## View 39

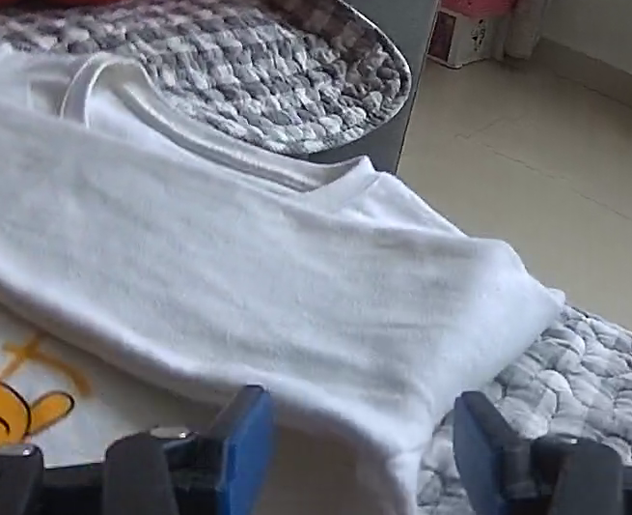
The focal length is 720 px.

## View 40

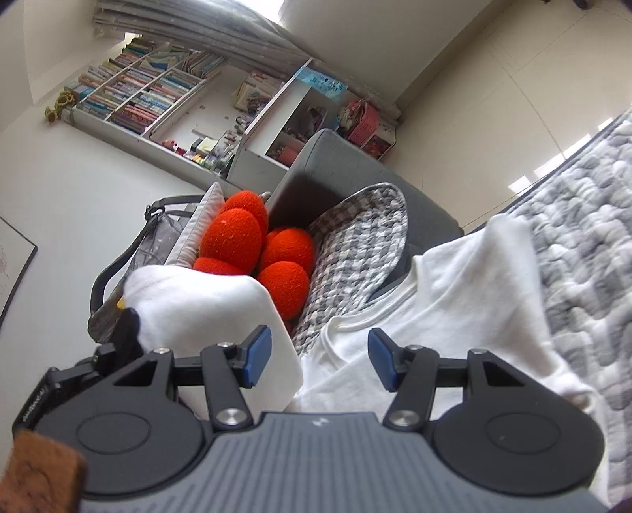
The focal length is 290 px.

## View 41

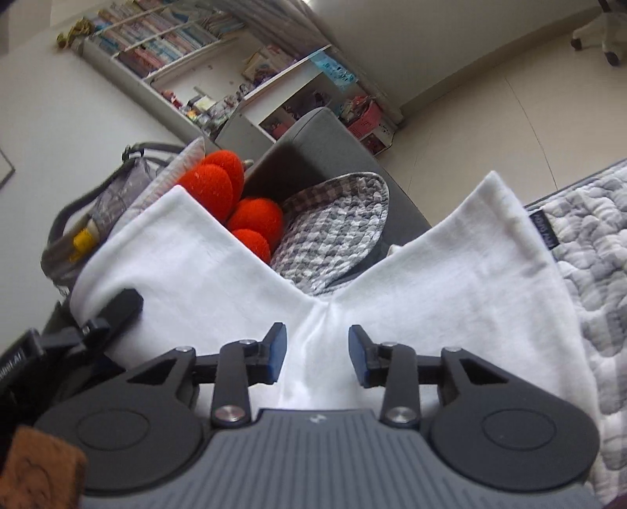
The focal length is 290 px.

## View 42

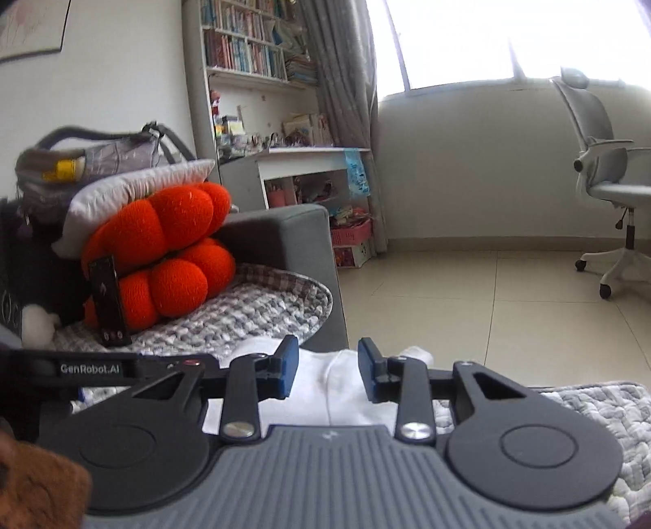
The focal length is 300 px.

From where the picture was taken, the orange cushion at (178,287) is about 0.493 m away.
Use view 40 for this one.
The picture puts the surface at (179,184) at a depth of 1.320 m.
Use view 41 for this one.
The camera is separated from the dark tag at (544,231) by 0.116 m.
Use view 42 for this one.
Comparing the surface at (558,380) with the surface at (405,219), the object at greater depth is the surface at (405,219).
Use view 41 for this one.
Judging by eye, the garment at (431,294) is 0.165 m from the camera.
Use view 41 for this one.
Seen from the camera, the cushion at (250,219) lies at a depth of 0.552 m.
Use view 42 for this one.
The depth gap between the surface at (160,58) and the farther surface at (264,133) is 0.716 m.
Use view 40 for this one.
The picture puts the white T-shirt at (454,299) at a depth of 0.195 m.
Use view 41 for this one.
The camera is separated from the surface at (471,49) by 1.228 m.
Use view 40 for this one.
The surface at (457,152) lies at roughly 1.033 m from the camera.
